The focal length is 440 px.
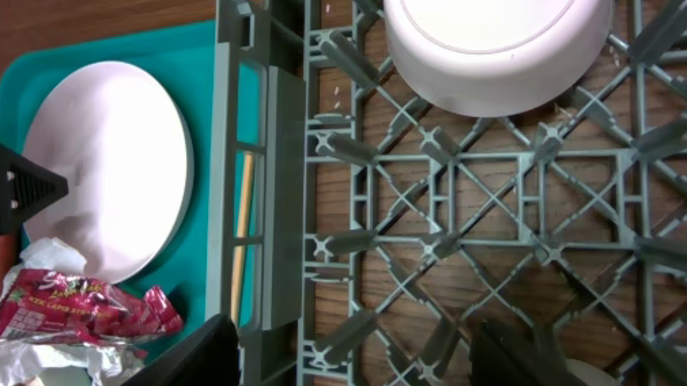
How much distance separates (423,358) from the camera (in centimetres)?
19.8

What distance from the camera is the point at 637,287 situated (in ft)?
0.781

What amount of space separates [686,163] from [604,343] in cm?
10.8

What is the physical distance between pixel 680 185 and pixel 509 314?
0.116m

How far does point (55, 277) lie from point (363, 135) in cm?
26.4

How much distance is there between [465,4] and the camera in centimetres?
19.1

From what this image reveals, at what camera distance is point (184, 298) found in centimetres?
35.2

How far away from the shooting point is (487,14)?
0.188 metres

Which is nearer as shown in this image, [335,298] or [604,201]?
[604,201]

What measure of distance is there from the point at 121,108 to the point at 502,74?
323 millimetres

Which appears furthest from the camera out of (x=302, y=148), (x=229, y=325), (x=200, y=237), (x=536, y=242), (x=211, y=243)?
(x=200, y=237)

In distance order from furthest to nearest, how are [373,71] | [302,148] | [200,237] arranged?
[200,237]
[302,148]
[373,71]

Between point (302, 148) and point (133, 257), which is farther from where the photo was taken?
point (133, 257)

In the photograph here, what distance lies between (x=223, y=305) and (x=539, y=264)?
0.179m

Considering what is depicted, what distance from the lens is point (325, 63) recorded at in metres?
0.306

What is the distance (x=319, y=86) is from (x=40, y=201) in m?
0.235

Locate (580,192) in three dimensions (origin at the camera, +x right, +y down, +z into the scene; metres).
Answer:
(0.135, 0.000, 0.247)

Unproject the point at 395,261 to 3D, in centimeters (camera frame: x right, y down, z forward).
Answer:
(3.3, 4.4, 28.3)

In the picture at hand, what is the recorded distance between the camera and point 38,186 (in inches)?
13.63

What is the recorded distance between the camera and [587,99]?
233mm

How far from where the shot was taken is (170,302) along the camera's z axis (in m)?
0.356

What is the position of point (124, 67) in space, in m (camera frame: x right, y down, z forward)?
(-0.179, -0.103, 0.360)
